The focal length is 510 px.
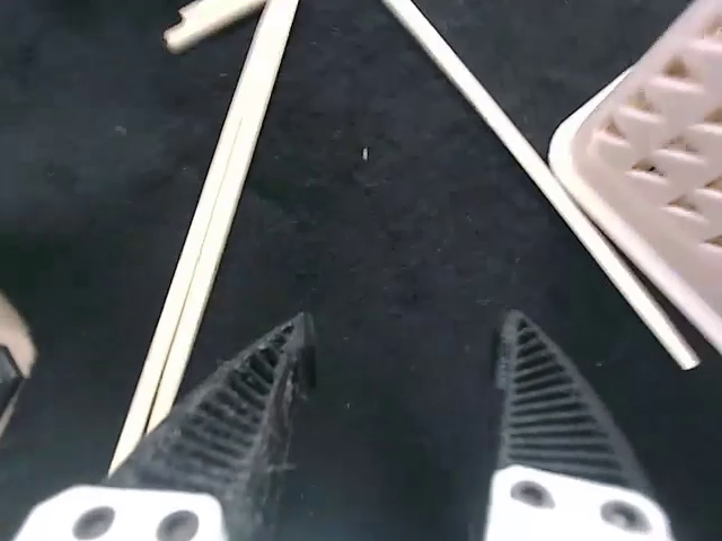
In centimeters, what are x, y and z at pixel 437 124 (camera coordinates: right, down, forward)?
(3.1, -5.3, 19.5)

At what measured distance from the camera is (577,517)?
0.074 m

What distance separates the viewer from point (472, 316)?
17.7cm

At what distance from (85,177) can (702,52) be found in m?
0.189

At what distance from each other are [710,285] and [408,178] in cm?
10.5

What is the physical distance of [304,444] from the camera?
0.164 metres

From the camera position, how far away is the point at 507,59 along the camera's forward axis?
7.84 inches

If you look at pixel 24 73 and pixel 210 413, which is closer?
pixel 210 413

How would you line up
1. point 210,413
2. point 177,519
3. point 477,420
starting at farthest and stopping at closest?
point 477,420 → point 210,413 → point 177,519

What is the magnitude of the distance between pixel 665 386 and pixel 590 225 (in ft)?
0.197

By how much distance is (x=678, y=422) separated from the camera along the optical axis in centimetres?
17.2

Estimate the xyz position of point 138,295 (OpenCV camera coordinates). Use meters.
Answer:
(-0.073, 0.011, 0.174)

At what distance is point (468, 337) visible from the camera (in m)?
0.175

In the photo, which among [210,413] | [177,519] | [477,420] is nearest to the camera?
[177,519]

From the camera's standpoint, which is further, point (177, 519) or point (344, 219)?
point (344, 219)

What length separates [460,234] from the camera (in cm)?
18.4

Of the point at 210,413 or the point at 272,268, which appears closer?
the point at 210,413

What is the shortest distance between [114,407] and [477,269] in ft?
0.424

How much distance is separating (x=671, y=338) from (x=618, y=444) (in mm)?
112

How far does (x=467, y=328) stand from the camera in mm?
176

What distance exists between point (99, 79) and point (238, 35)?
54mm

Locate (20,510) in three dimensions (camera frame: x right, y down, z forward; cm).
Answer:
(-10.2, 7.6, 15.6)

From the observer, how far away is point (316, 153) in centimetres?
18.8
